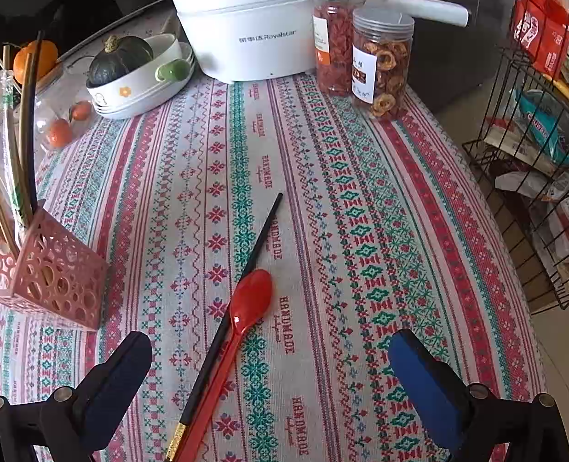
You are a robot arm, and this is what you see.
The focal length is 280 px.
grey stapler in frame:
no
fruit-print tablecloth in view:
no
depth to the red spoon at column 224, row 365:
17 cm
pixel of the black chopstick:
column 221, row 336
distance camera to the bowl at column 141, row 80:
29 cm
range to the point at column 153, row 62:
29 cm
